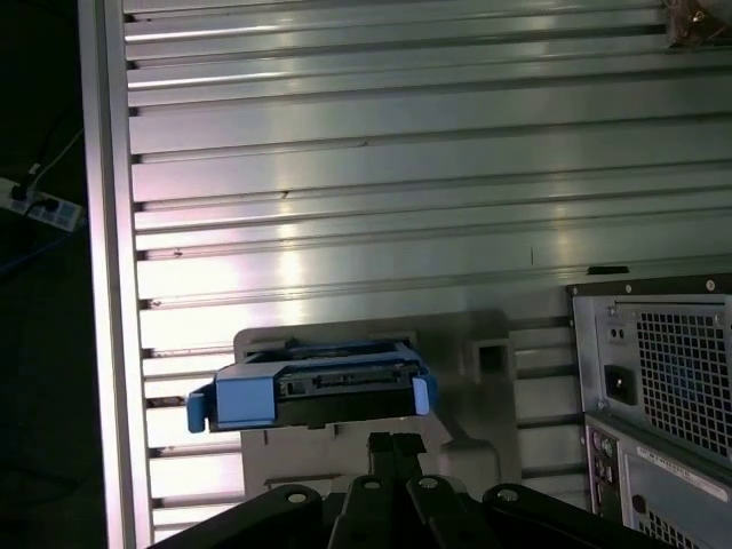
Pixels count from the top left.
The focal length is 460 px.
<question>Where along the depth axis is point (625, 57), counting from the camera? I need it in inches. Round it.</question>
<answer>roughly 15 inches</answer>
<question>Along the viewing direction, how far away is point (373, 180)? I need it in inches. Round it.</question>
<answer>roughly 15 inches</answer>
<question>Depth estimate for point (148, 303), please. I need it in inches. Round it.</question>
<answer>roughly 15 inches</answer>
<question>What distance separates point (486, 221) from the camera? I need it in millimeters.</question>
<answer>roughly 371 millimeters</answer>
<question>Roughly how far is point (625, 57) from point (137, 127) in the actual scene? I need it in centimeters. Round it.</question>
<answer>roughly 41 centimeters</answer>
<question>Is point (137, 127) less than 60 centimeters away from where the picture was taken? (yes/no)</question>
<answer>yes</answer>
